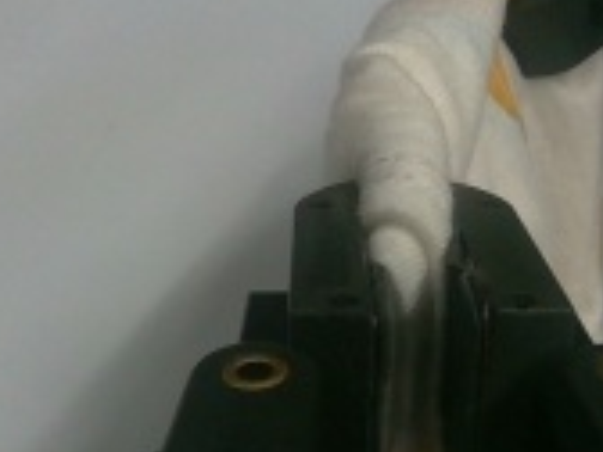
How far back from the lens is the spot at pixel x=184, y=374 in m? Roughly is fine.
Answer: Roughly 0.24 m.
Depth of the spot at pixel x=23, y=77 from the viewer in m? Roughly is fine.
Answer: Roughly 0.32 m.
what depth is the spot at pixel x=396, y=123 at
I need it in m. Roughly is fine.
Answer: Roughly 0.09 m.
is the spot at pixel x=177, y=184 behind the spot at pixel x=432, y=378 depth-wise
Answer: Yep.
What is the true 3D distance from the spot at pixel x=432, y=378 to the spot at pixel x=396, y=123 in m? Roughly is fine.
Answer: Roughly 0.03 m.
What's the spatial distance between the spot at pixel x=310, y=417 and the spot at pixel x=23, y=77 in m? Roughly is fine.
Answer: Roughly 0.29 m.
